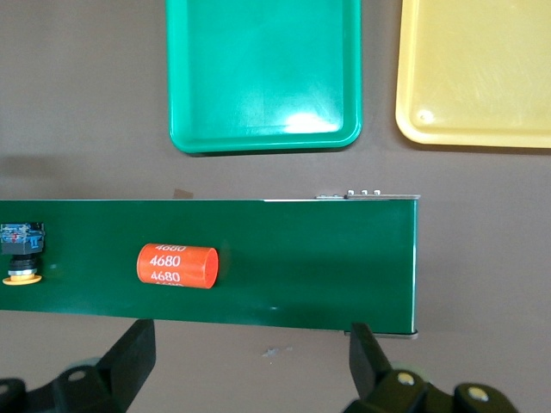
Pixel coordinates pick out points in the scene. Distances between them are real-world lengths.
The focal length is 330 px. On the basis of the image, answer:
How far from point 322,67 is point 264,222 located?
0.219 metres

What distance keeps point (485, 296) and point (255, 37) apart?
0.451m

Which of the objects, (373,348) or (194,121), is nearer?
(373,348)

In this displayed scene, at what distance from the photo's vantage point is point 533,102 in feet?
1.299

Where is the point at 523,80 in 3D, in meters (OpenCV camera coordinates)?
(0.296, -0.154, 0.396)

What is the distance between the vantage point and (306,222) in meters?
0.379

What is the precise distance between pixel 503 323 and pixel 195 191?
43.9 centimetres

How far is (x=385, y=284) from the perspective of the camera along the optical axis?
37.1 centimetres

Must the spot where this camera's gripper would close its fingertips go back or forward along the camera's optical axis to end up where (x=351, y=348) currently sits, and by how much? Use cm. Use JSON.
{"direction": "back", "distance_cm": 2.0}

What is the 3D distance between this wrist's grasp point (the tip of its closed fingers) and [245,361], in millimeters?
350

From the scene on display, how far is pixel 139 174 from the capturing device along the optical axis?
485 millimetres

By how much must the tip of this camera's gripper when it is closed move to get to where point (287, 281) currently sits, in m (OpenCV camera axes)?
(0.023, 0.026, 0.222)

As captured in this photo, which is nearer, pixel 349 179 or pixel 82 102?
pixel 349 179

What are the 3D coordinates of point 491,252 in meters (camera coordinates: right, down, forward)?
(0.267, 0.056, 0.414)

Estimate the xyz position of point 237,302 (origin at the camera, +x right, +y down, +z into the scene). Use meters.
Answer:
(-0.048, 0.112, 0.396)

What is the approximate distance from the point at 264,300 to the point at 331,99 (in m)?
0.269

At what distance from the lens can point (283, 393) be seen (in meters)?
0.467

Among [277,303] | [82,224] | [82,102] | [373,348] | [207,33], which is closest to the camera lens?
[373,348]

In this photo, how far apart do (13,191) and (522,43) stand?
2.432ft

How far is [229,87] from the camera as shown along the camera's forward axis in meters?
0.456

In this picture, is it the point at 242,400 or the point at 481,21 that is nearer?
the point at 481,21

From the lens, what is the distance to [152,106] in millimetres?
475

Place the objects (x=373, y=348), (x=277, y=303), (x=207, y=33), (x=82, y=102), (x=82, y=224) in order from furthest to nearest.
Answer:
1. (x=82, y=102)
2. (x=207, y=33)
3. (x=82, y=224)
4. (x=277, y=303)
5. (x=373, y=348)

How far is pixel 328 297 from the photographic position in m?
0.380

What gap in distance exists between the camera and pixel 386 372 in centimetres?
11.1

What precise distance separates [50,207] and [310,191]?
0.341 meters

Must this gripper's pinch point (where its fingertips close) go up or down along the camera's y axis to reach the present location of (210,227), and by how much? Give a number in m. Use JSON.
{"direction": "up", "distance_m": 0.037}
